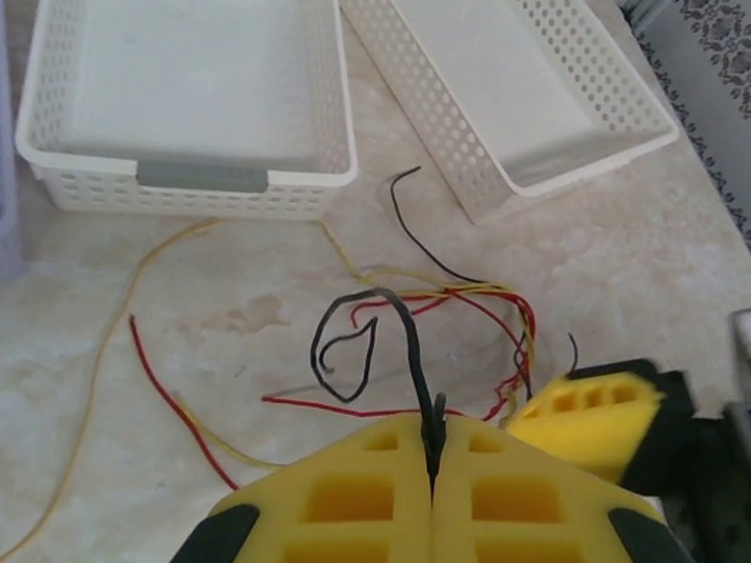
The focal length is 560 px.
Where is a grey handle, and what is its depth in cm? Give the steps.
Location: (154, 173)
Edges: (137, 172), (268, 181)
Span in the image = √((268 − 137)² + (181 − 172)²) = 131 px
True span ≈ 7.9 cm
Distance from the camera = focal length × true span / span in the image = 560 × 7.9 / 131 = 33.8 cm
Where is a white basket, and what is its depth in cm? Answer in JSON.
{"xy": [186, 90], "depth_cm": 47.5}
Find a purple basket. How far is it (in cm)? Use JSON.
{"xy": [2, 255], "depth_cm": 32.7}
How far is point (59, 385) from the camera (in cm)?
34.8
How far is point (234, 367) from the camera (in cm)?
39.4
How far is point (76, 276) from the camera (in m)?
0.380
